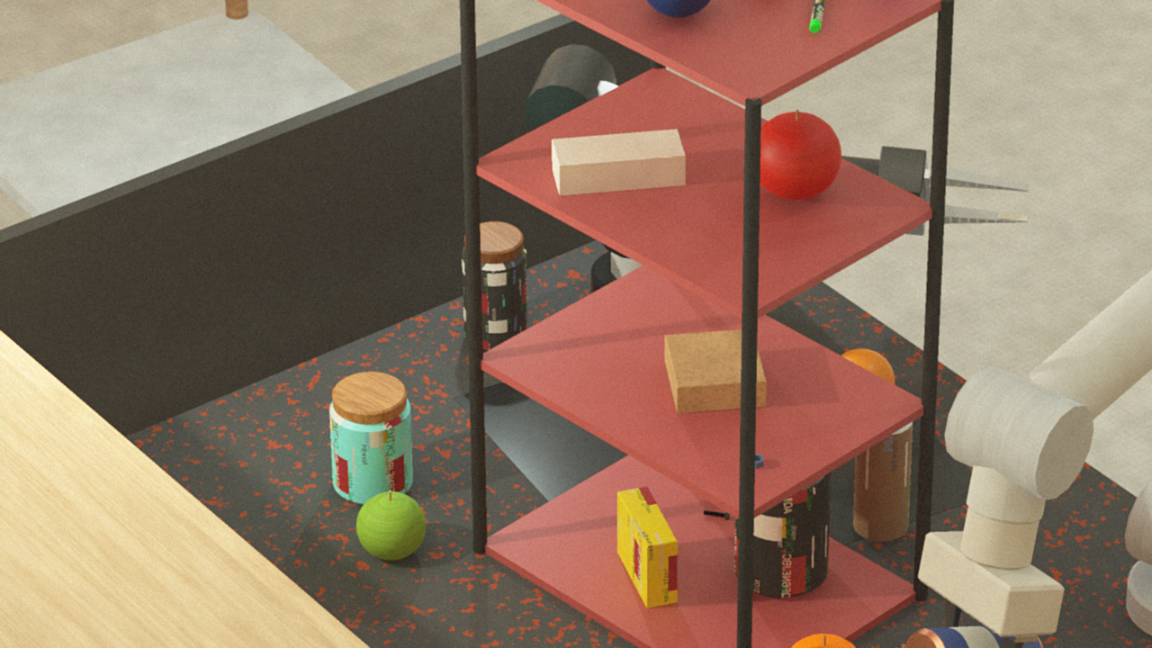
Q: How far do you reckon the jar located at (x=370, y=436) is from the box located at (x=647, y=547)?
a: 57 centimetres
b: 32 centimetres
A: b
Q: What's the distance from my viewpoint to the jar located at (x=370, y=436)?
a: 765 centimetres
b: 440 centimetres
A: b
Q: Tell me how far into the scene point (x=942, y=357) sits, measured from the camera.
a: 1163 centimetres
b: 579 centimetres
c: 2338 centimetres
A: b
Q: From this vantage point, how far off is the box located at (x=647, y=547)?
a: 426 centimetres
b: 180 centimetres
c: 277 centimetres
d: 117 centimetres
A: a
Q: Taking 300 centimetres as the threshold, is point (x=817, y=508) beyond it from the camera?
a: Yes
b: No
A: a
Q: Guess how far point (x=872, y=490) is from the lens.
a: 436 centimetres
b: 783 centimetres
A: a
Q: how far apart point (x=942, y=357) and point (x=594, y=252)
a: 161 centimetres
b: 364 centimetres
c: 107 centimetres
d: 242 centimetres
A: c
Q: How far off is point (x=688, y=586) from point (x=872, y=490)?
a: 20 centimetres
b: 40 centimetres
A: a
